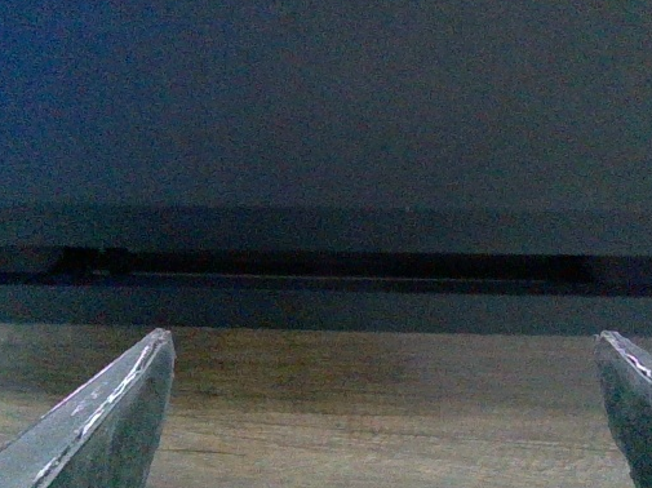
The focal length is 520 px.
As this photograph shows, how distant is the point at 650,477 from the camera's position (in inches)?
3.35

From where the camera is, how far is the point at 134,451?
87 millimetres

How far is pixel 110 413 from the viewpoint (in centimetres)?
7.9

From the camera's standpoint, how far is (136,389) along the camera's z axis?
85mm

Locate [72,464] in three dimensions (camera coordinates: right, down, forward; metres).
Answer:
(-0.034, 0.030, 0.070)

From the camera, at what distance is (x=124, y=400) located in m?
0.08

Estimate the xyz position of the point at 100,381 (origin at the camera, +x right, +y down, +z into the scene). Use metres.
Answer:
(-0.036, 0.022, 0.083)

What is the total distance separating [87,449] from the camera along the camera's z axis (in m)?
0.07

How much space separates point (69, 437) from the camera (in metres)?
0.07

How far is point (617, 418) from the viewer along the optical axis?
9.3cm

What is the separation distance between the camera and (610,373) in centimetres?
9.5
